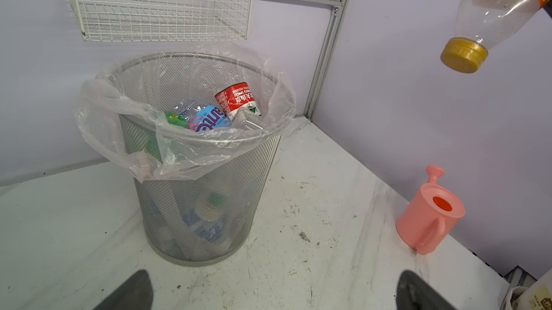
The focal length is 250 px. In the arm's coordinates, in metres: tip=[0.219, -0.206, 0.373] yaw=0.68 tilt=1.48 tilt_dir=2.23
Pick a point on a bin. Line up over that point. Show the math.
Bin: pixel (212, 193)
Where the gripper would land: below the picture
Gap right in the picture ≈ -0.052 m
Gap up in the picture ≈ 0.201 m
Picture right, in the arm's axes = (cos(yaw), sin(yaw)) = (cos(0.68), sin(0.68)) = (0.778, 0.629)
Picture up, in the arm's axes = (-sin(yaw), cos(yaw)) = (-0.629, 0.778)
Move = gap right × picture right + gap up × picture up = -0.052 × (0.778, 0.629) + 0.201 × (-0.629, 0.778) = (-0.167, 0.124) m
New position = tip + move = (0.219, -0.206) + (-0.167, 0.124) = (0.052, -0.082) m
Distance to move = √((-0.167)² + 0.124²) = 0.208 m
Lined up before moving (within 0.02 m)? 0.208 ≥ 0.02, so no
